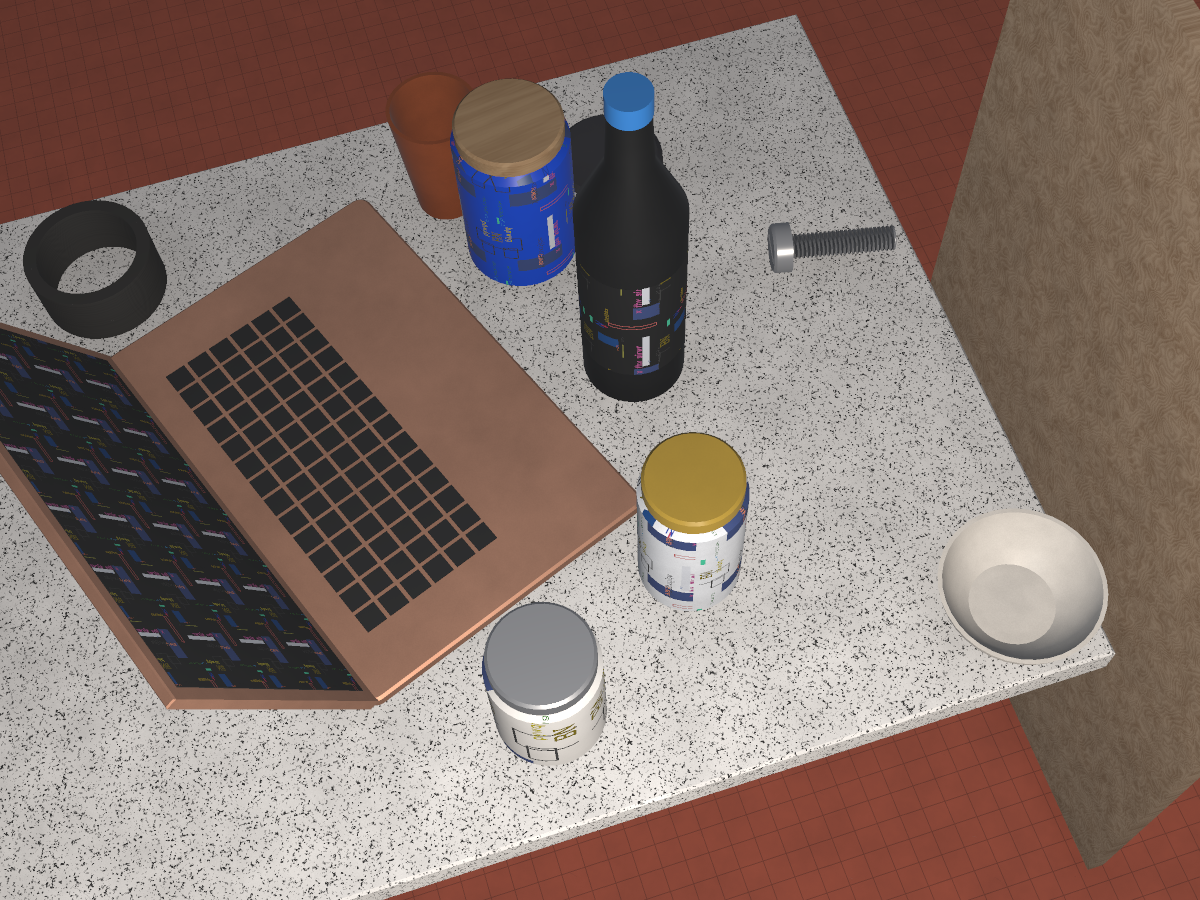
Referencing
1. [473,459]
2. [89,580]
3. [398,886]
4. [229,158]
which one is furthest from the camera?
[229,158]

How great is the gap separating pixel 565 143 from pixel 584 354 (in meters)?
0.153

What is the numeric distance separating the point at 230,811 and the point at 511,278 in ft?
1.448

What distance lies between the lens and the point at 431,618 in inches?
42.38

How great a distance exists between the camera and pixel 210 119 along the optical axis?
2.457 m

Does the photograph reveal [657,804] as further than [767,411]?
No

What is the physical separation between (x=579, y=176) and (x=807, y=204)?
183mm

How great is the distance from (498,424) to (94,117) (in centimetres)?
158.5

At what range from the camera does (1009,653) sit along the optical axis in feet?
3.448

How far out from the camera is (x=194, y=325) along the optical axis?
1193 mm

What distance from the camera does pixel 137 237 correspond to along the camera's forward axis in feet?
3.897

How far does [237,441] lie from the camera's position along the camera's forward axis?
114.4 centimetres

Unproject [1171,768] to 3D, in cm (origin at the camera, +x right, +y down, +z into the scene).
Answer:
(56.9, 31.7, 156.3)

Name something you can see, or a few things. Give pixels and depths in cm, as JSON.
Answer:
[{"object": "bowl", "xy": [1022, 586], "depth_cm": 108.3}, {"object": "jar", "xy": [545, 683], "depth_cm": 94.4}]

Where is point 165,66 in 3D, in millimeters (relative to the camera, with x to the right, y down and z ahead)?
(-694, -613, 2510)

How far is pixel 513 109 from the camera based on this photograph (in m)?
1.105

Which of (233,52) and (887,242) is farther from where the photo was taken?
(233,52)

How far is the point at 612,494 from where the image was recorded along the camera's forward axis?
111.6 centimetres
